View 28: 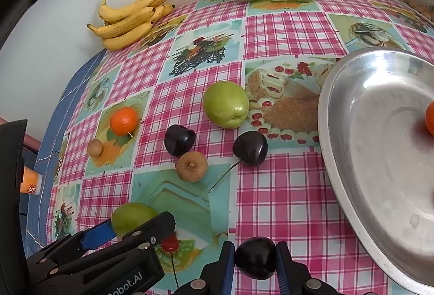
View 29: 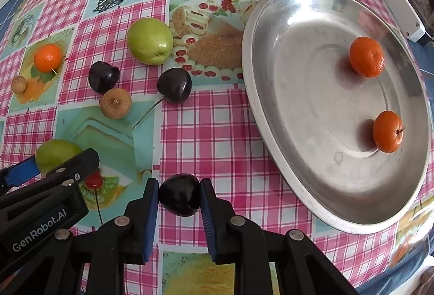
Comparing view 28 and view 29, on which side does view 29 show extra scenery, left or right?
Right

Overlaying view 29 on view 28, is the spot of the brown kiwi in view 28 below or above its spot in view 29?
Below

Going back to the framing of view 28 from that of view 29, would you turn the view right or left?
Left

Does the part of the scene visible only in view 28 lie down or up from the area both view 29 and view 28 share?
Up

